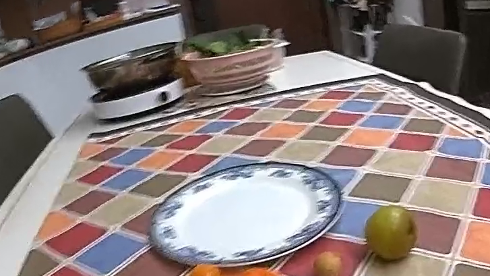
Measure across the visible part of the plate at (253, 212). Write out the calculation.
Real span ≈ 21.4 cm
Opposite edges: (150, 231), (340, 198)
Span in pixels = √((340 - 150)² + (231 - 198)²) = 193 px
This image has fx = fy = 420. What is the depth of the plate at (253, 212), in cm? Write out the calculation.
Distance from the camera = focal length × real span / span in pixels = 420 × 21.4 / 193 = 46.6 cm
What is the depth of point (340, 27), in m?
2.37
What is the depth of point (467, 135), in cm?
54.6
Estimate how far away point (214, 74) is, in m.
0.97
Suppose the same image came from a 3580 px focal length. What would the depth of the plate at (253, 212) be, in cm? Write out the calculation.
Distance from the camera = focal length × real span / span in pixels = 3580 × 21.4 / 193 = 397.0 cm
